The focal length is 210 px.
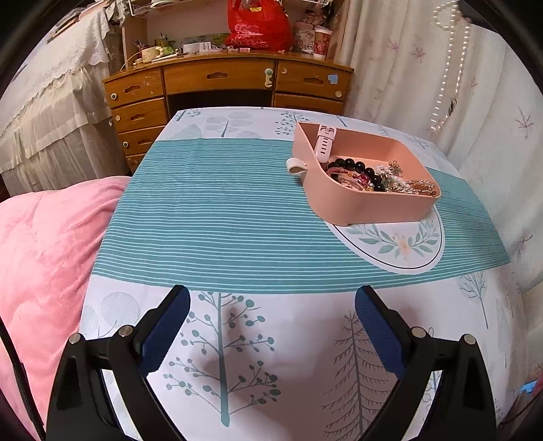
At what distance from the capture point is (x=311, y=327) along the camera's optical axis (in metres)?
0.146

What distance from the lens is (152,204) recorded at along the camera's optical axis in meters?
0.205

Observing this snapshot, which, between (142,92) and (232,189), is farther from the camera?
(142,92)

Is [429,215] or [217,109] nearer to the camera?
[429,215]

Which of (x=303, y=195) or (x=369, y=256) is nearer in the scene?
(x=369, y=256)

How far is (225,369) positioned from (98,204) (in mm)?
450

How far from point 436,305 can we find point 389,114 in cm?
66.8

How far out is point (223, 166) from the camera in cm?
24.9

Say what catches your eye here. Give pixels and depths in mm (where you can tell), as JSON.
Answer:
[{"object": "pink plastic tray", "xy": [367, 204], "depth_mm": 182}, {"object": "white pearl necklace", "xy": [450, 61]}]

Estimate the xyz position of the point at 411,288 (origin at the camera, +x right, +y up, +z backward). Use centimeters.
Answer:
(14.2, -5.8, -16.9)

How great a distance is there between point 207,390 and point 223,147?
0.285 metres

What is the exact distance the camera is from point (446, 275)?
0.179 metres

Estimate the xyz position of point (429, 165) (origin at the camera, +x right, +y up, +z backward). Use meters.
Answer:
(0.333, 0.135, -0.327)

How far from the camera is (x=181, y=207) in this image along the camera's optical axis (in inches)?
8.09

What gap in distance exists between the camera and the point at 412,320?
0.149 m

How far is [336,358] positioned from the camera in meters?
0.131

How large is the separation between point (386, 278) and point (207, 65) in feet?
3.118

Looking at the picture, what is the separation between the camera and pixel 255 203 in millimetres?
214
